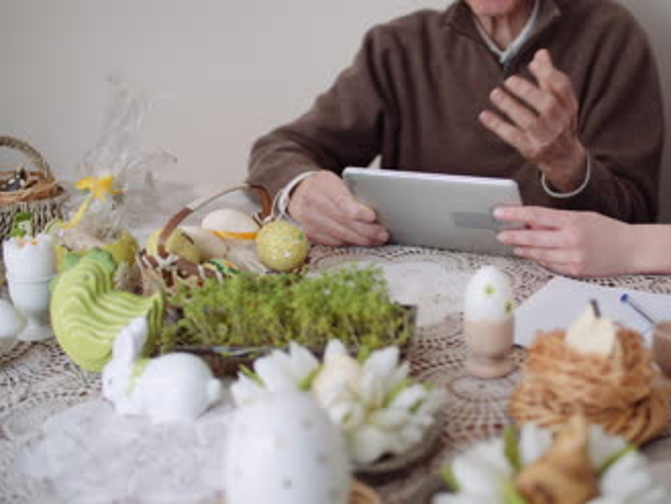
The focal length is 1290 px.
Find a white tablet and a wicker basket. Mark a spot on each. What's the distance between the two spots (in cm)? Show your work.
White tablet: at (435, 207), depth ≈ 169.1 cm
Wicker basket: at (182, 268), depth ≈ 146.3 cm
Gap across the image ≈ 29.2 cm
Depth gap = 169.1 - 146.3 = 22.8 cm
Straight-line distance = √(gap across the image² + depth gap²) = √(29.2² + 22.8²) = 37.0 cm
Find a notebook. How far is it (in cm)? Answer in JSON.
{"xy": [661, 307], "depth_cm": 153.2}
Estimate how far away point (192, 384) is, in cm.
127.7
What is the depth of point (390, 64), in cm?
217.3
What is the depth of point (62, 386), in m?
1.368
